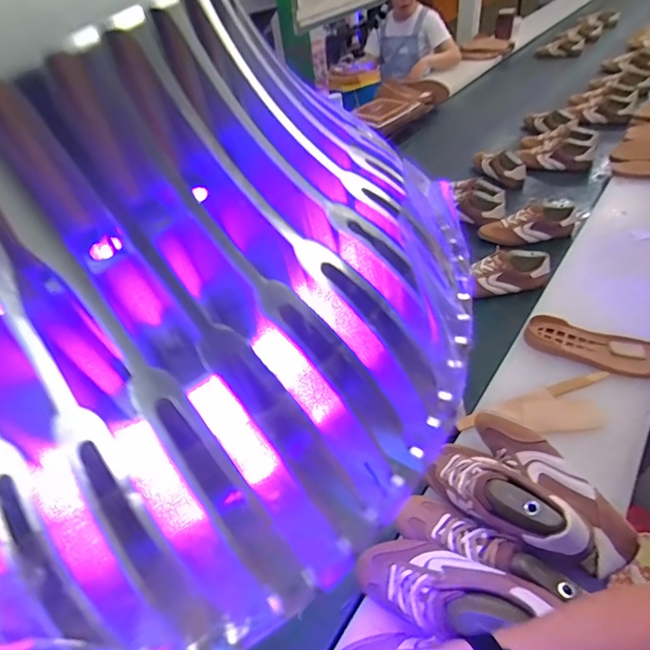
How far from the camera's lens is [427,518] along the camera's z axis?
0.59 m

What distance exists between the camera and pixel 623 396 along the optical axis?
73.5 centimetres

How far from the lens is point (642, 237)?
1.01m

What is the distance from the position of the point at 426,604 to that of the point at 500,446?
264 millimetres

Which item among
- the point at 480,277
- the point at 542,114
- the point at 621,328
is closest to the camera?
the point at 480,277

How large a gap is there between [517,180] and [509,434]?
1138mm

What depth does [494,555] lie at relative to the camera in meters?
0.51

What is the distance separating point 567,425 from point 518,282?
1.439 feet

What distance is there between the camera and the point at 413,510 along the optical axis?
600mm

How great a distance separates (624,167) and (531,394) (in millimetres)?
974

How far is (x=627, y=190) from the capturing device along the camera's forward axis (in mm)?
1369

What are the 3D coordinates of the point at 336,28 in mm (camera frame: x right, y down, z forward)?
(65, -1629, 2393)

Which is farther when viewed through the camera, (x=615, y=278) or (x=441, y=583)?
(x=615, y=278)

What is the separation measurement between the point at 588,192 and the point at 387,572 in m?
1.39

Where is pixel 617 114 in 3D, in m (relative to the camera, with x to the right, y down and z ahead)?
(1.151, -0.826, 1.709)

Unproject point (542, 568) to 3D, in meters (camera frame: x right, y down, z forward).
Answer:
(0.248, 0.277, 0.489)

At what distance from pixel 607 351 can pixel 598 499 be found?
1.199ft

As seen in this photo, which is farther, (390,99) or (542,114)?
(390,99)

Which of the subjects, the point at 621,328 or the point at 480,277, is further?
the point at 621,328

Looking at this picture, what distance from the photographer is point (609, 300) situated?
1.17 m

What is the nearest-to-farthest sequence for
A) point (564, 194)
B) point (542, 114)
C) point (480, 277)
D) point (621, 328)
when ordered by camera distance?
point (480, 277) → point (621, 328) → point (564, 194) → point (542, 114)

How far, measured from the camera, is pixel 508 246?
121.8 cm

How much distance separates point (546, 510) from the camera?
1.564 ft
